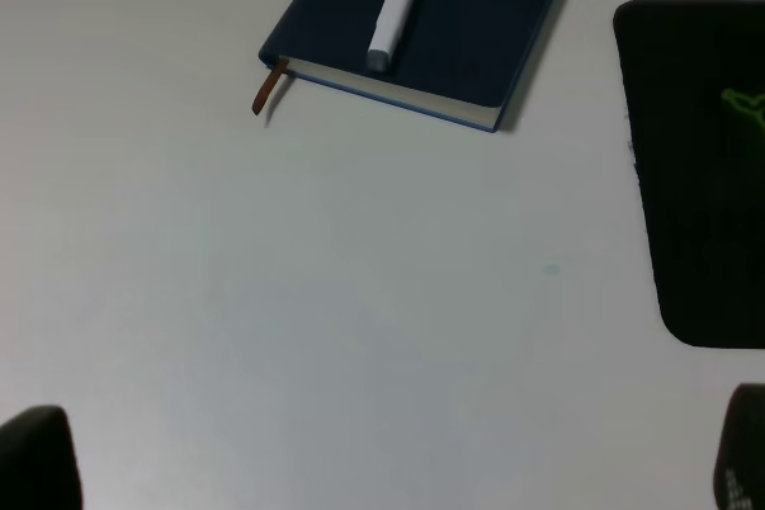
Measured sideways from the fingers, the position of the notebook at (x=478, y=9) is 69 mm right.
Depth-wise, along the approach, the notebook at (x=478, y=9) lies in front of the fingers by 405 mm.
Aligning the fingers with the notebook at (x=478, y=9), as seen in the wrist camera, takes a vertical move of 33 mm up.
